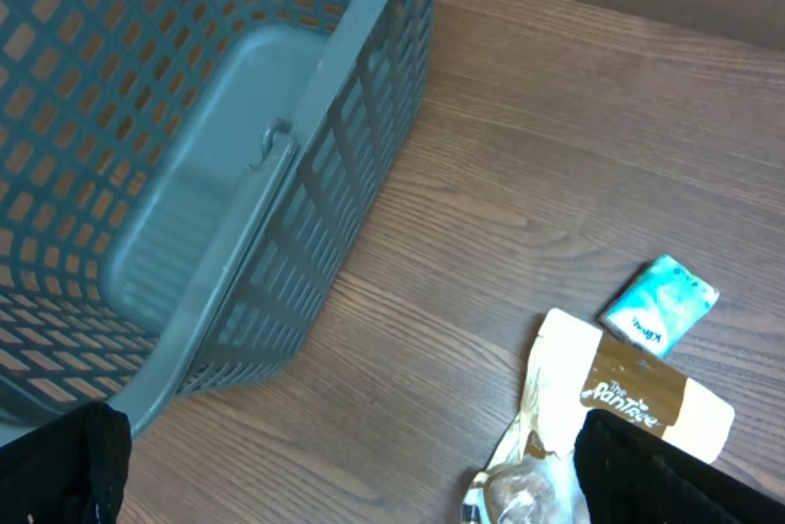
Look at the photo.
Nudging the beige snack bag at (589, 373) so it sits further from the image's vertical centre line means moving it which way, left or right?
right
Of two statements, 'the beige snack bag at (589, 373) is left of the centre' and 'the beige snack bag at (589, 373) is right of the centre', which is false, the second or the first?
the first
